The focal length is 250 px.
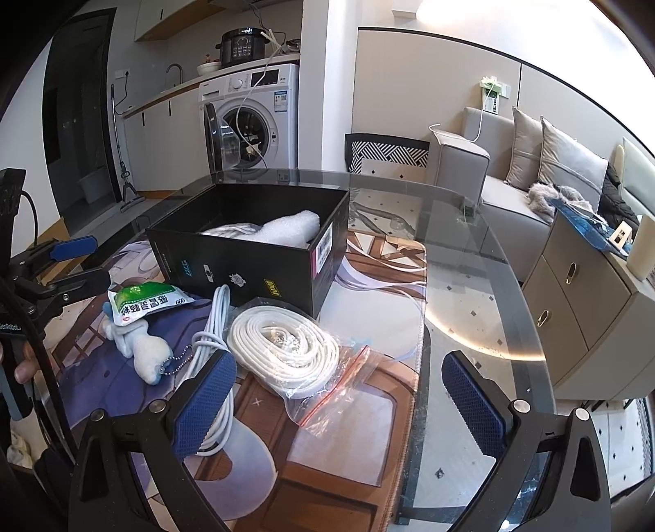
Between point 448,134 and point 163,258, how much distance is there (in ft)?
4.340

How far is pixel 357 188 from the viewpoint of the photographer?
0.530 m

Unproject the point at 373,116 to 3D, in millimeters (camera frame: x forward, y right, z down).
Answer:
(1342, 213, -1069)

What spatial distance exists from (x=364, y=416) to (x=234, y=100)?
4.588ft

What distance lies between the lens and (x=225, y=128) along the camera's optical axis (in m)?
0.864

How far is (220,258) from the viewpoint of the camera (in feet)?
0.594

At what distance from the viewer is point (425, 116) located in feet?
4.048

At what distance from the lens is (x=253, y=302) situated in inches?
7.94

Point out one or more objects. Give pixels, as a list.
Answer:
- glass table (470, 262)

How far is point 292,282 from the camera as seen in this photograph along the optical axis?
17.7 cm

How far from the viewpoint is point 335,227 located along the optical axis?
0.689 feet

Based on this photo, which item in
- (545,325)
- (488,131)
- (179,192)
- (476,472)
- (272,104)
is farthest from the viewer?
(488,131)

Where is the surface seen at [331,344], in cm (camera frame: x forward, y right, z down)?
(18.0, -0.6, 4.5)

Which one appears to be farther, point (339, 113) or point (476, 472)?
point (339, 113)

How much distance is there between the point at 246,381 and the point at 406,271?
0.626 feet

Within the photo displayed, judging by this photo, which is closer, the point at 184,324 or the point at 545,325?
the point at 184,324

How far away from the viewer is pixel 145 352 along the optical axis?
144 mm

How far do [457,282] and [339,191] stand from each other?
0.161 metres
